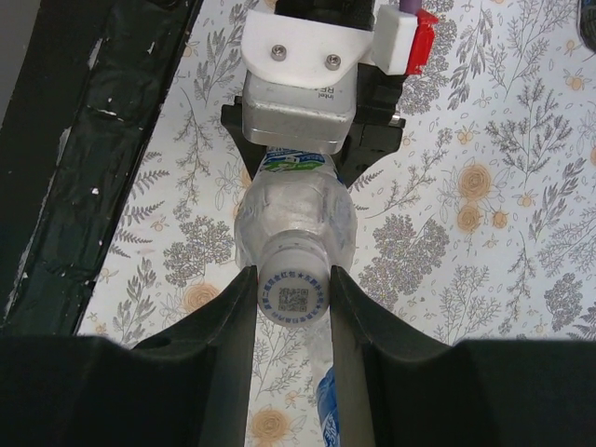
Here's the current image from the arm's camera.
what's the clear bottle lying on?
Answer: a floral patterned cloth
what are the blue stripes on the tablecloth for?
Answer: the cloth isn't striped, it has a print of plants and flowers on a pale background.
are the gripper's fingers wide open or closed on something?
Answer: closed on the bottle's cap
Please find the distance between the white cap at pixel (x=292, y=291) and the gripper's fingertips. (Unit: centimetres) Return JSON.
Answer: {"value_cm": 1.9}
